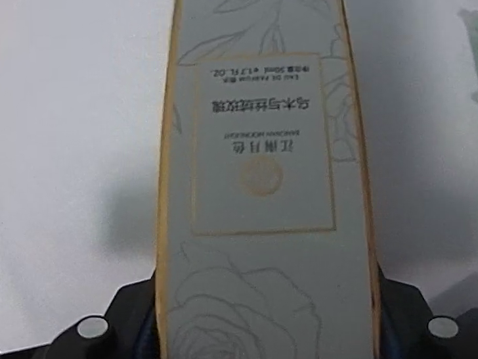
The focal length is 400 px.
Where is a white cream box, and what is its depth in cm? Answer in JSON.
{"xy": [264, 212], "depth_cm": 8.7}
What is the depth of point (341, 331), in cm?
8.0
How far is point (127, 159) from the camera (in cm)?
14.7
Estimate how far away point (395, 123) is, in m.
0.147
